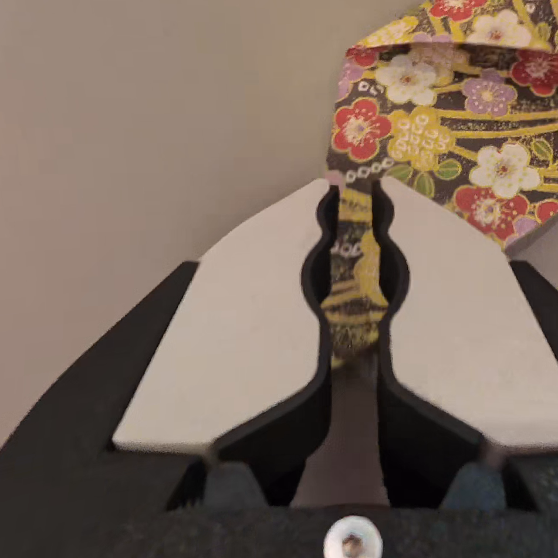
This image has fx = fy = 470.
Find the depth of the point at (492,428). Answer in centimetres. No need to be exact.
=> About 6 centimetres.
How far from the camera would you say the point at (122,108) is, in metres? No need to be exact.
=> About 0.18 metres.
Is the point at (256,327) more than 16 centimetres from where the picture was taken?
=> No.
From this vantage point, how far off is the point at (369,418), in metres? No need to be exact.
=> About 0.16 metres.
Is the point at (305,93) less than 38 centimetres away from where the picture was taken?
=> Yes.
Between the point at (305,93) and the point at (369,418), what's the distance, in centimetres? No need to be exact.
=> About 12 centimetres.
